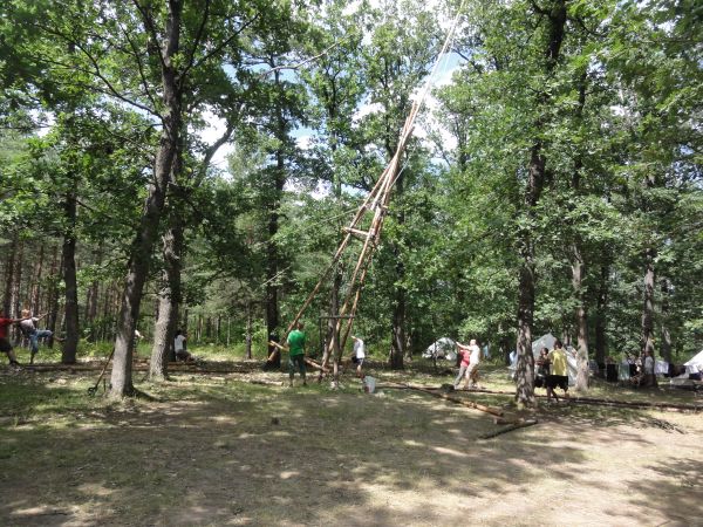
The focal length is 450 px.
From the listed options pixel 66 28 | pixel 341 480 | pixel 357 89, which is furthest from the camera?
pixel 357 89

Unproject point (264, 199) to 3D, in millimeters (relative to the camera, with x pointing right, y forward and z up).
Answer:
(-3683, 19188, 2694)

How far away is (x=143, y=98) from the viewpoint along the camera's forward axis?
12781 millimetres

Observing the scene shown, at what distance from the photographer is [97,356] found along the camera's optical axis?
69.2 feet

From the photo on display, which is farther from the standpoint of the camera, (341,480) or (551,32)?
(551,32)

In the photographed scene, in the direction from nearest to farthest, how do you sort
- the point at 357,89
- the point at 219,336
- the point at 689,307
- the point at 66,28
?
the point at 66,28 < the point at 357,89 < the point at 689,307 < the point at 219,336

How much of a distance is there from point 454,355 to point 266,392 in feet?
93.5

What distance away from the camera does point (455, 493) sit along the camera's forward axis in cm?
588

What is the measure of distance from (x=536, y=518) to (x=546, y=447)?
3648 millimetres

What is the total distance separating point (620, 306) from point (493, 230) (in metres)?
27.1

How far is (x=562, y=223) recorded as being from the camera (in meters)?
11.3

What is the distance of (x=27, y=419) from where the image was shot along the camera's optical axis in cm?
772

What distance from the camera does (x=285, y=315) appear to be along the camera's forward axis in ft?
69.1

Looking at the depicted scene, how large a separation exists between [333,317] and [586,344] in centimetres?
1049

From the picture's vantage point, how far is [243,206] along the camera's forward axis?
1479 centimetres

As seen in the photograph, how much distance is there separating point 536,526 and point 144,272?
330 inches

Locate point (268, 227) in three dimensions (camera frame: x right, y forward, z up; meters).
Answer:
(-3.91, 21.52, 1.69)

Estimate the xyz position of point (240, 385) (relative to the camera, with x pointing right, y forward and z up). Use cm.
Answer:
(-325, 1335, -359)

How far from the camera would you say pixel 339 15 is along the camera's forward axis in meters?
21.3

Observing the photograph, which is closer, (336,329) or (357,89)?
(336,329)

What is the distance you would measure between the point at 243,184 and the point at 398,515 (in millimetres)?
15587

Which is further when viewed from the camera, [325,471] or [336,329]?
[336,329]

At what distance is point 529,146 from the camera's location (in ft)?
36.9
